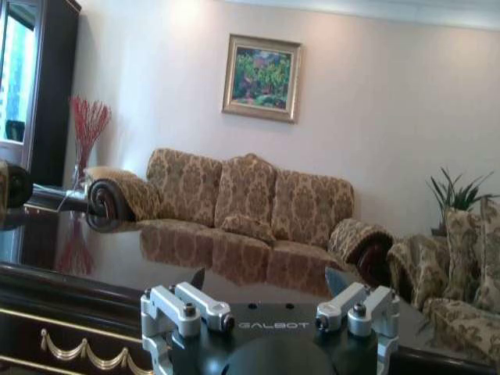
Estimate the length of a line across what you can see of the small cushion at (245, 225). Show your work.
True size ≈ 38.2 cm
Edge pixels: (224, 220), (272, 233)
Size in the image = √((272 - 224)² + (233 - 220)²) = 50 px
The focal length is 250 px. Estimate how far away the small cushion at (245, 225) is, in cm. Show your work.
Distance = focal length × true size / size in the image = 250 × 38.2 / 50 = 191.0 cm
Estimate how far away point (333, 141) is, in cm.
273.8
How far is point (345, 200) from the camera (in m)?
2.379
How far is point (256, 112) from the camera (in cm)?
278.7
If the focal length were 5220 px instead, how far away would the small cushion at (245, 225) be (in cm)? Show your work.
Distance = focal length × true size / size in the image = 5220 × 38.2 / 50 = 3988.1 cm
